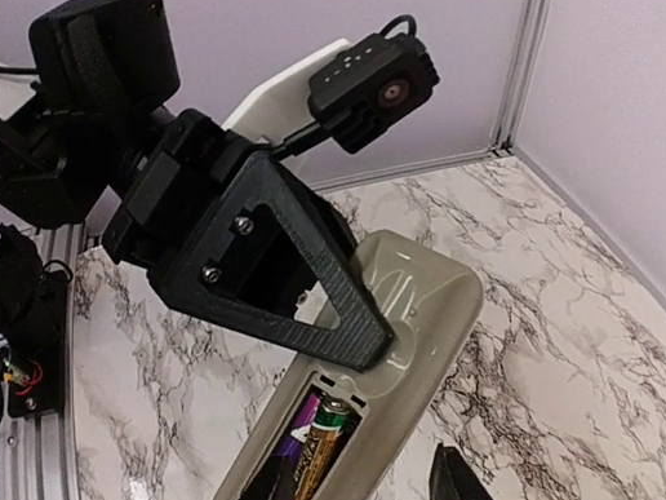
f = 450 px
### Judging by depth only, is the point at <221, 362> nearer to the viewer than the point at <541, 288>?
yes

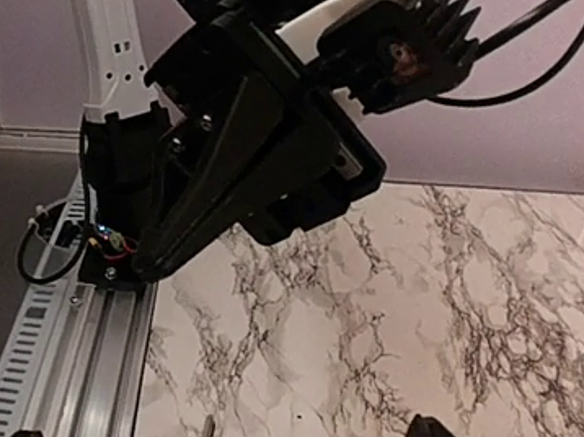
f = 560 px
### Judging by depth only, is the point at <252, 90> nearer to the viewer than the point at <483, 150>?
yes

